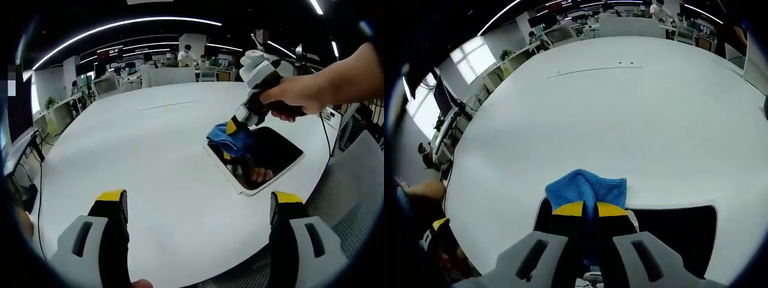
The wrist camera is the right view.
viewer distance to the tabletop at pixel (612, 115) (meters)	0.20
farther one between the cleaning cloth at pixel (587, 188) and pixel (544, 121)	pixel (544, 121)
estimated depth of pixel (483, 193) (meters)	0.18
